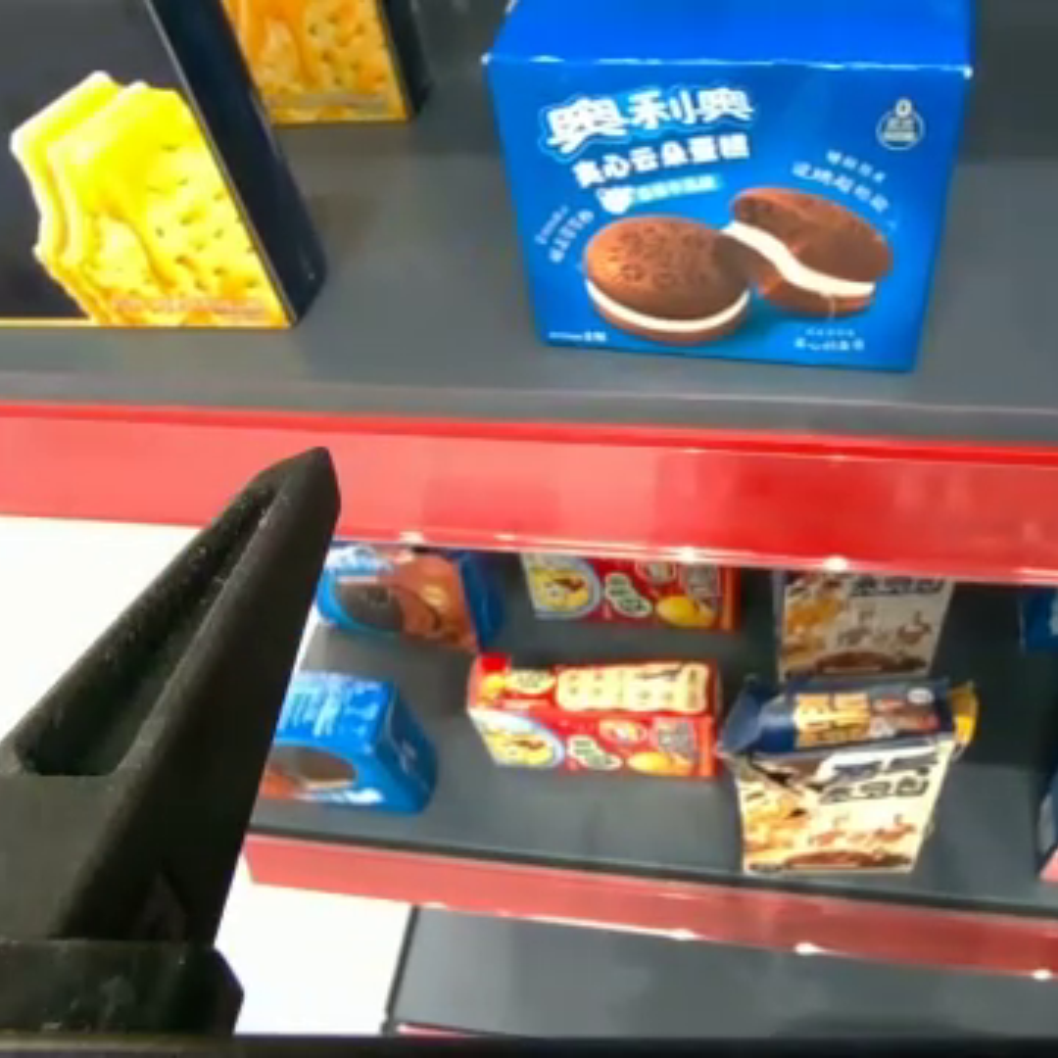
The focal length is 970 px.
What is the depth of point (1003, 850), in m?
0.581
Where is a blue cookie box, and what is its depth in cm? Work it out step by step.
Location: (730, 177)
Opposite edges: (509, 185), (947, 185)
Size in pixels = 947 - 509 = 438 px
Real size: about 10.8 cm
Distance = focal length * real size / size in pixels = 970 * 10.8 / 438 = 23.9 cm
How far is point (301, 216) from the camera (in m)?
0.301
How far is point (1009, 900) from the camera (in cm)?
56.6
